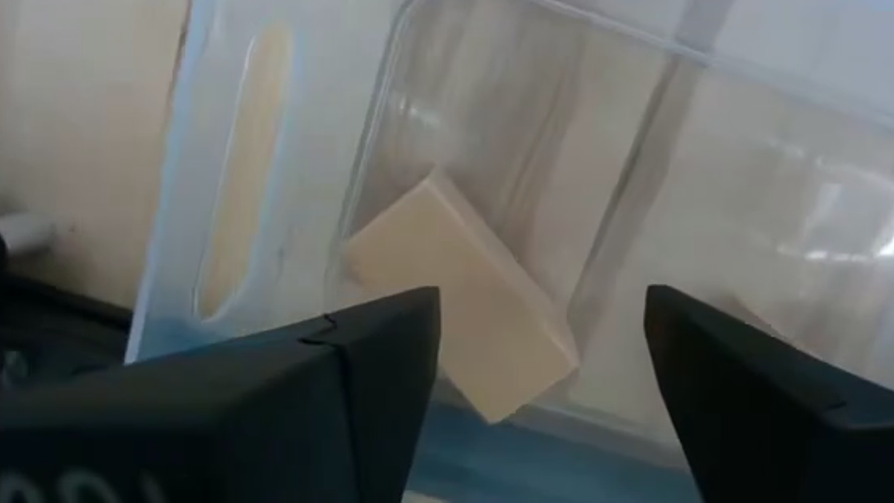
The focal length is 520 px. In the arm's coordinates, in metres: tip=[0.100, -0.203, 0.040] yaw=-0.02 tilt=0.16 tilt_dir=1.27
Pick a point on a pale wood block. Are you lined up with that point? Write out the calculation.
Pale wood block: at (428, 245)
Going straight down, the gripper lands at: (524, 258)
Offset right in the picture ≈ -0.026 m
Offset up in the picture ≈ 0.007 m
Picture right, in the arm's axes = (cos(yaw), sin(yaw)) = (cos(-0.02), sin(-0.02)) = (1.000, -0.020)
Picture up, in the arm's axes = (-sin(yaw), cos(yaw)) = (0.020, 1.000)
Move = offset right · picture right + offset up · picture up = -0.026 · (1.000, -0.020) + 0.007 · (0.020, 1.000) = (-0.026, 0.008) m
Goal = tip + move = (0.100, -0.203) + (-0.026, 0.008) = (0.074, -0.195) m
Distance to move = √((-0.026)² + 0.008²) = 0.027 m
Lined up (within 0.02 m)? 0.027 ≥ 0.02, so no
